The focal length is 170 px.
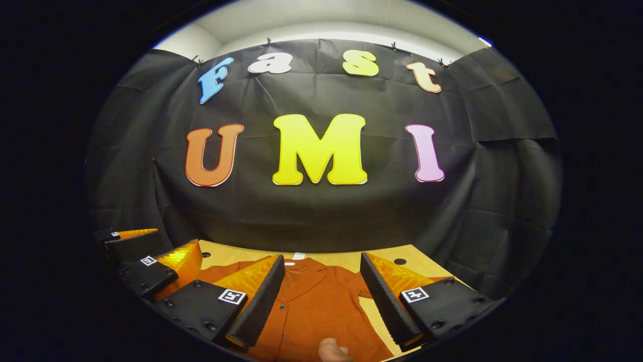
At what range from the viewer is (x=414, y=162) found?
62.9 centimetres

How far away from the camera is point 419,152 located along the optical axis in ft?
2.07

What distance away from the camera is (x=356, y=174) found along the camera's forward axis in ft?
2.00

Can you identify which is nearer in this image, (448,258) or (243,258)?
(243,258)

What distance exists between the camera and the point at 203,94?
0.50 metres

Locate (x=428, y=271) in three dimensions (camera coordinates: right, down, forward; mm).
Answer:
(407, 375, 432)

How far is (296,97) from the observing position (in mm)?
600

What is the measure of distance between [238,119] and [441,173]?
0.99m

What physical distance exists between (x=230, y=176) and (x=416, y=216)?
85.1 cm

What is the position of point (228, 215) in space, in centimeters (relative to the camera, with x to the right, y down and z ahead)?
(-41.1, 15.4, 61.4)

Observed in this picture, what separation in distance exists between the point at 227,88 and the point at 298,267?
96.6 cm

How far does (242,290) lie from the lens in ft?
0.23

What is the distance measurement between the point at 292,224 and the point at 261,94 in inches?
26.20

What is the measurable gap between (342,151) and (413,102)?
0.53 meters

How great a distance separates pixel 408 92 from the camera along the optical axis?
25.47 inches

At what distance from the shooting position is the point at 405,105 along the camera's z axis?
642mm

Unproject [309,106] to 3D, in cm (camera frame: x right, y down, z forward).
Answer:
(-5.2, -37.4, 60.6)

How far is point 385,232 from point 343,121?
0.58 metres

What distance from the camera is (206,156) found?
56.3cm
